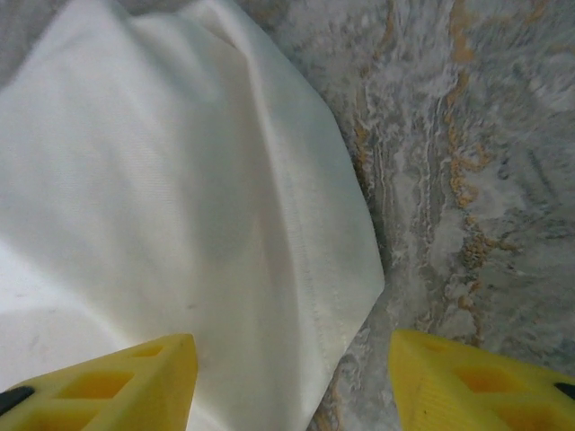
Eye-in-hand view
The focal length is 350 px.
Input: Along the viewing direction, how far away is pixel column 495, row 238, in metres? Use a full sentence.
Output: In this image, the depth of pixel column 495, row 238 is roughly 0.09 m.
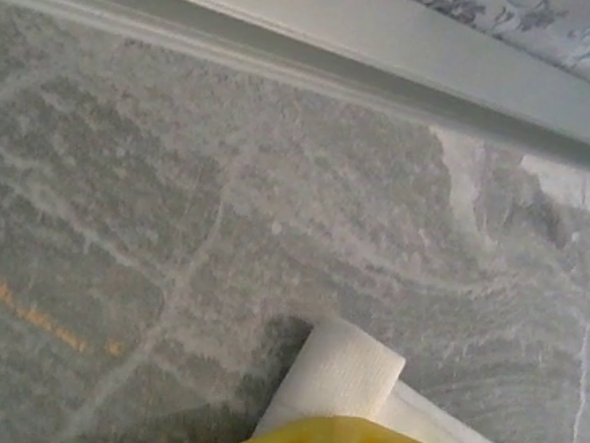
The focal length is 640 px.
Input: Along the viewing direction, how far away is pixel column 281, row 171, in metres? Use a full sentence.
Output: In this image, the depth of pixel column 281, row 171 is roughly 0.10 m.
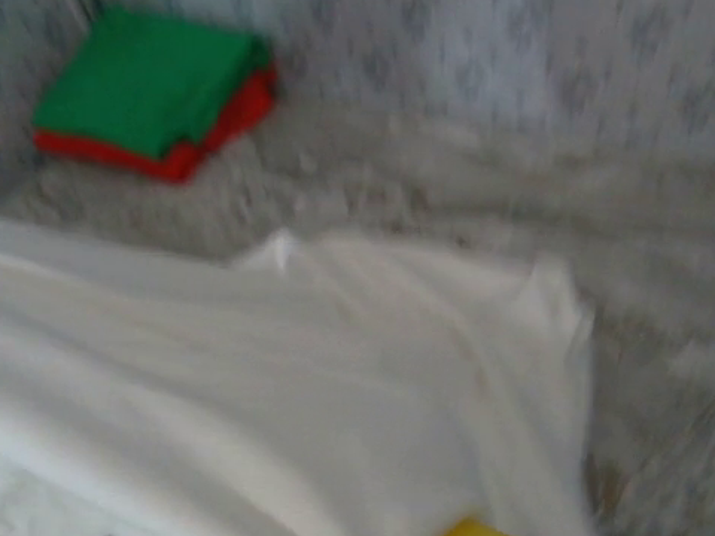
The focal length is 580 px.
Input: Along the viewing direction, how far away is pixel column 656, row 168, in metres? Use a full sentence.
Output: In this image, the depth of pixel column 656, row 168 is roughly 0.56 m.
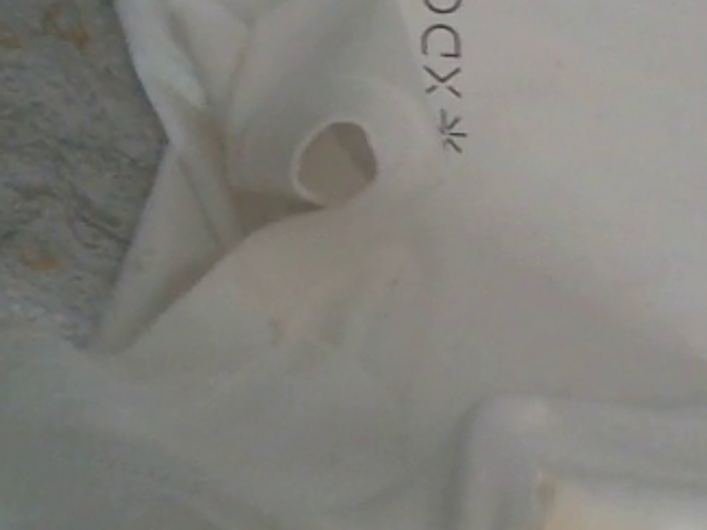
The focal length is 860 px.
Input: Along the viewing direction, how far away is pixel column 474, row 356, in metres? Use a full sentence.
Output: In this image, the depth of pixel column 474, row 356 is roughly 0.29 m.
